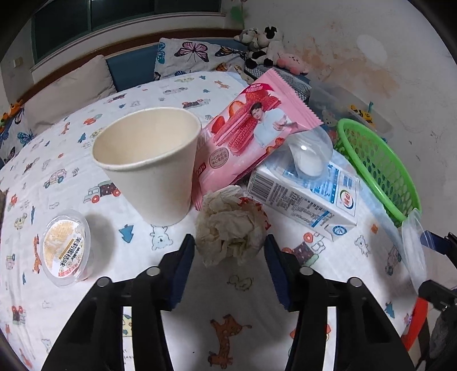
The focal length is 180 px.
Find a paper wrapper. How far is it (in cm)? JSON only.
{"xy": [232, 224], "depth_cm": 10.8}
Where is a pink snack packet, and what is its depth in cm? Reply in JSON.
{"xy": [267, 112], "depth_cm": 11.2}
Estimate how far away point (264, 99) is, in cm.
11.7
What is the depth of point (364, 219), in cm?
17.0
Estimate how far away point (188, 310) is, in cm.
11.1
